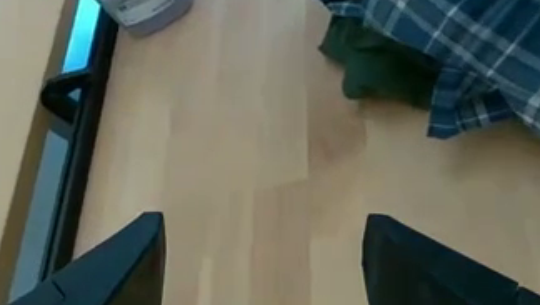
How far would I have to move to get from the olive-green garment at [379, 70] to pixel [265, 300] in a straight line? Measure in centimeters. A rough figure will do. 18 centimetres
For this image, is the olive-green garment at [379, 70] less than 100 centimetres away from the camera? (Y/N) Y
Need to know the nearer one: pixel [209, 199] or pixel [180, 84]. Pixel [209, 199]
